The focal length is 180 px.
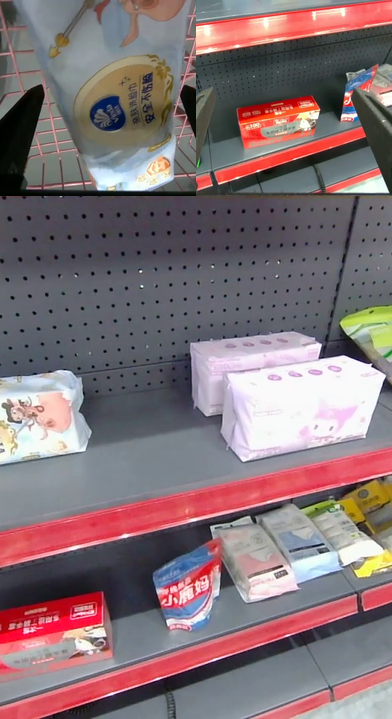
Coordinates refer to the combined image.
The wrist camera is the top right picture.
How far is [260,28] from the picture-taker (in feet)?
0.861

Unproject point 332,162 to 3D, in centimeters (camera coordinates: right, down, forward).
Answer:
(20.1, 33.7, 97.1)

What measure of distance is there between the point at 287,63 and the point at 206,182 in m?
0.511

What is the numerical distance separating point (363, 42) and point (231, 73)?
0.573 m

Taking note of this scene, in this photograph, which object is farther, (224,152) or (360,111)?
(224,152)

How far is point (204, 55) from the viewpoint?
23.13 inches

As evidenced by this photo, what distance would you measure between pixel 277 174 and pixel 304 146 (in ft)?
1.245

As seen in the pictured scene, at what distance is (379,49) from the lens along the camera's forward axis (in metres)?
0.889

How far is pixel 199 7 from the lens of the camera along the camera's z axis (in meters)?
0.268

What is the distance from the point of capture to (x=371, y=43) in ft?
2.768

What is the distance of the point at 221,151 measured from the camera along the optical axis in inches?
21.38

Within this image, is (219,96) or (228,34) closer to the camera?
(228,34)

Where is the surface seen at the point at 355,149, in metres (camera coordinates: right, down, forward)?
(0.336, 0.284, 1.035)

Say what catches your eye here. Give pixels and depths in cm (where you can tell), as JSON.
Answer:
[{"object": "blue-and-red pouch", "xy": [348, 106]}, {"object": "red box", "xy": [279, 121], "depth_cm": 51.4}]

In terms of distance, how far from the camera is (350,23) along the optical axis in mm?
323

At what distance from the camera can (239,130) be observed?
0.608 meters

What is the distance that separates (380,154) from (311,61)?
2.301 feet

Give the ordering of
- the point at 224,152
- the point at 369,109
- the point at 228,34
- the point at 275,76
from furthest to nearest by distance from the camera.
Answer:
the point at 275,76, the point at 224,152, the point at 228,34, the point at 369,109
